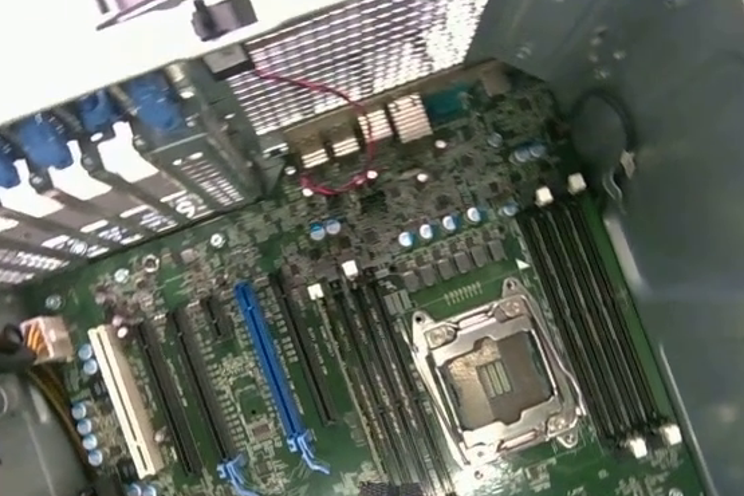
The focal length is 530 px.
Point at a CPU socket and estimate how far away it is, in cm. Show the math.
Location: (499, 382)
Opposite edges: (473, 309), (522, 447)
Span in pixels = √((522 - 473)² + (447 - 309)²) = 146 px
True span ≈ 8.2 cm
Depth = focal length · true span / span in pixels = 530 · 8.2 / 146 = 29.8 cm
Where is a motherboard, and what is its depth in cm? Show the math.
Location: (422, 326)
Opposite edges: (126, 489), (631, 303)
Span in pixels = √((631 - 126)² + (489 - 303)²) = 538 px
True span ≈ 30.7 cm
Depth = focal length · true span / span in pixels = 530 · 30.7 / 538 = 30.2 cm
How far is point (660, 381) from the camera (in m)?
0.30
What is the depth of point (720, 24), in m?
0.17
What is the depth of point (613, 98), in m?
0.26
